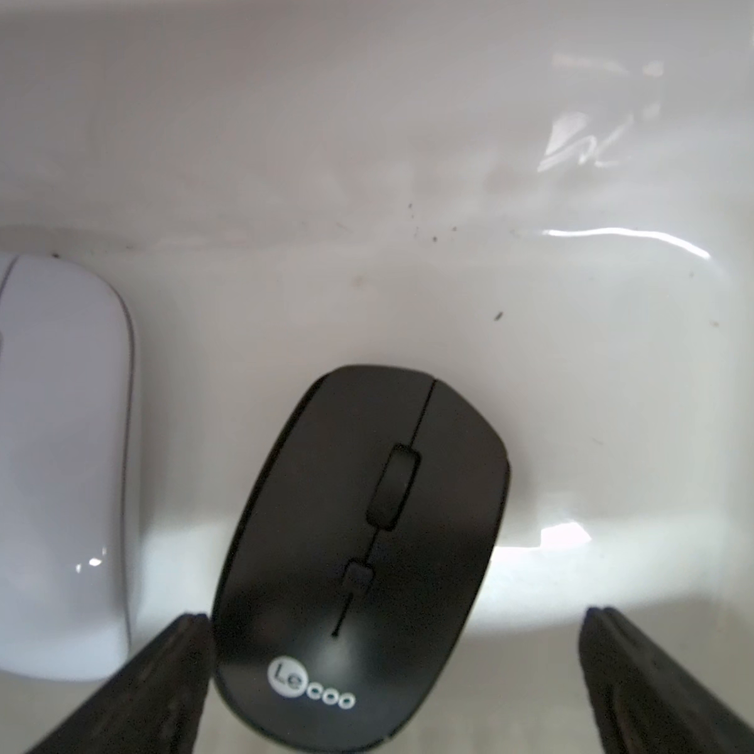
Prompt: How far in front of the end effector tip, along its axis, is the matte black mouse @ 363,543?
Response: about 0.7 cm

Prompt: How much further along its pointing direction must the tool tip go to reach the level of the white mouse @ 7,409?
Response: about 1.6 cm

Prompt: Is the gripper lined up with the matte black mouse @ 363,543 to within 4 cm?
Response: yes

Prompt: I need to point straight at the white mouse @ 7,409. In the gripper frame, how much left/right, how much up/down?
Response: 8.3 cm to the left; 4.3 cm up

